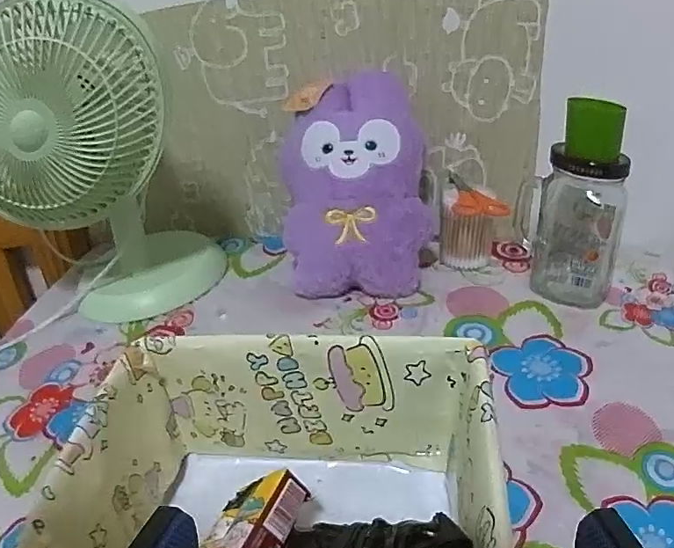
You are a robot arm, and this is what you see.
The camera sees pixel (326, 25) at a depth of 0.52 m.
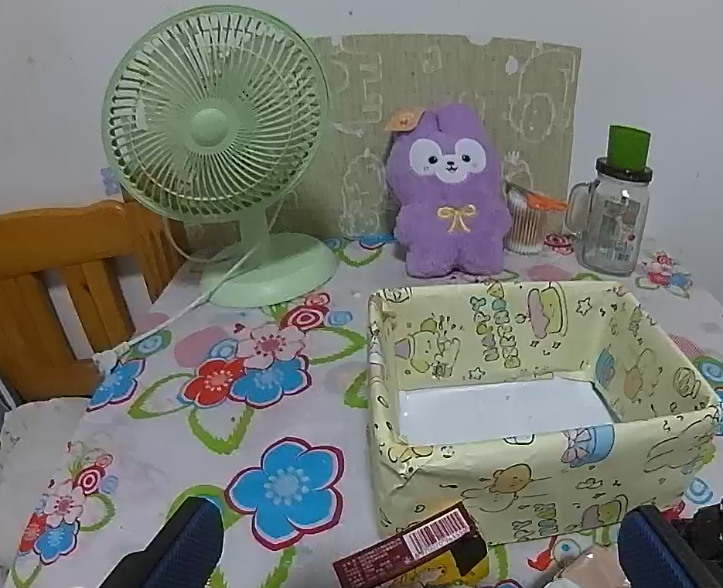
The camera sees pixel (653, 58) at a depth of 0.53 m.
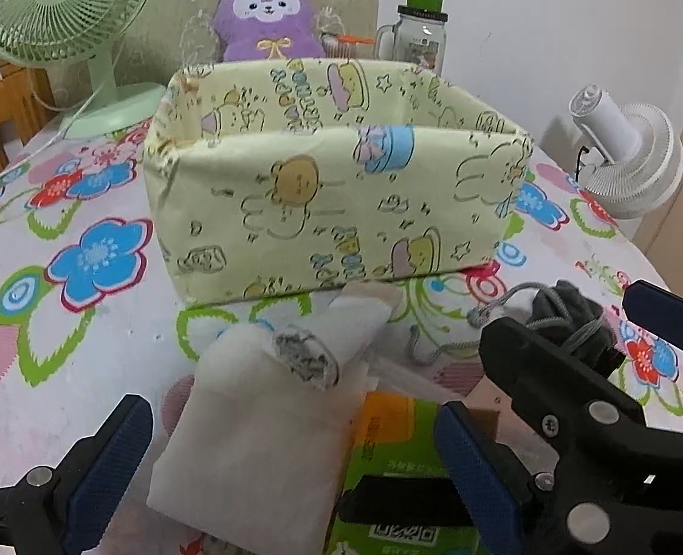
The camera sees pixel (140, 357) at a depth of 0.17 m.
